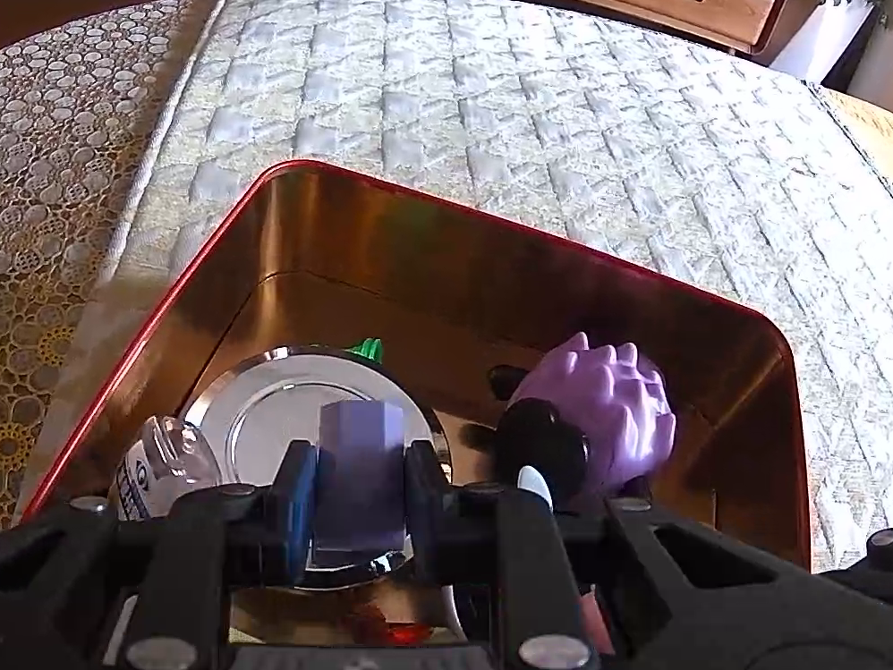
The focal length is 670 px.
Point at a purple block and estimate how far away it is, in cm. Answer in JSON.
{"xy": [363, 434], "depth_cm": 15.4}
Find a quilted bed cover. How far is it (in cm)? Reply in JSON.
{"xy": [696, 163], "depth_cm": 36.1}
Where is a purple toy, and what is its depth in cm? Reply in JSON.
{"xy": [607, 389], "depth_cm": 17.5}
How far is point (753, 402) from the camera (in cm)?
19.5
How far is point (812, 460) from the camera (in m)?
0.228
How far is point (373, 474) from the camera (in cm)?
14.9
